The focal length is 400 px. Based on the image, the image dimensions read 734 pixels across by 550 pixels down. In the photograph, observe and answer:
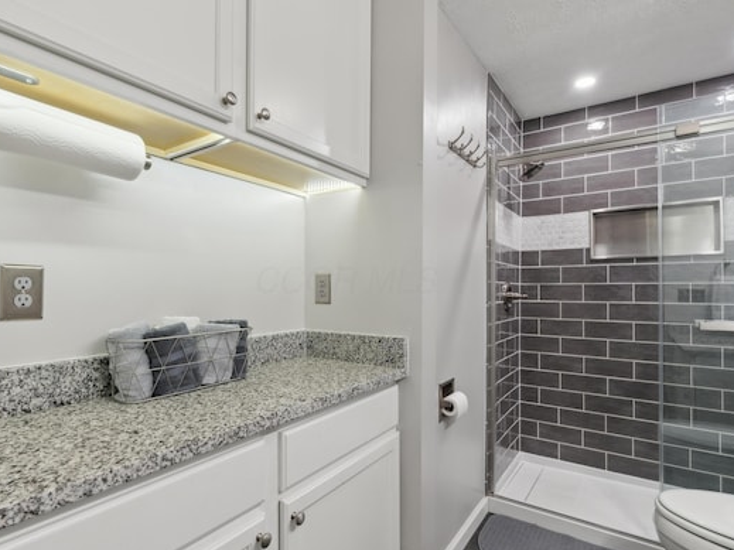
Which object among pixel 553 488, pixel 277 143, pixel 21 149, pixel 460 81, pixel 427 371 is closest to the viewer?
pixel 21 149

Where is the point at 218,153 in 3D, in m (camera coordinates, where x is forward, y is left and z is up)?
(1.12, 0.42, 0.34)

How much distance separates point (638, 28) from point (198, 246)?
85.8 inches

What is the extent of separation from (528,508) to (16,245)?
2369 mm

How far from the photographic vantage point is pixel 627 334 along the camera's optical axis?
2.51 m

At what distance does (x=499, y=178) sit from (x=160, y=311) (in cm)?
193

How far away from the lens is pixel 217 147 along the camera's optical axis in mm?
1057

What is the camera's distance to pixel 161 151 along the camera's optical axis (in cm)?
111

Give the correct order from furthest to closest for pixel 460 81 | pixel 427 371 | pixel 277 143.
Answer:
1. pixel 460 81
2. pixel 427 371
3. pixel 277 143

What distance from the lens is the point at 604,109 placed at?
104 inches

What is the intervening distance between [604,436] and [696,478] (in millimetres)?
691

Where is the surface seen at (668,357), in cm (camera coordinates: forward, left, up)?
(194, -139, -38)

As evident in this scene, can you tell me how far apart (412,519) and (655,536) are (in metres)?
1.35

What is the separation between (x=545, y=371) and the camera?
8.96 ft

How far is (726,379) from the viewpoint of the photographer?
6.00 ft

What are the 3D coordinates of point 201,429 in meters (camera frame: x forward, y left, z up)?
(0.74, 0.31, -0.29)

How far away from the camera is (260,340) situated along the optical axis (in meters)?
1.39

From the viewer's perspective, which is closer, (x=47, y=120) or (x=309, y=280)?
(x=47, y=120)

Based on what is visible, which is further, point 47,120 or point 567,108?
point 567,108

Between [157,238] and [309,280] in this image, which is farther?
[309,280]

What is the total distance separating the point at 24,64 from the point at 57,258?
42 centimetres

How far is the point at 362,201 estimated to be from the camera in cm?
145

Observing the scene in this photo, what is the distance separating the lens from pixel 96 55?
28.2 inches
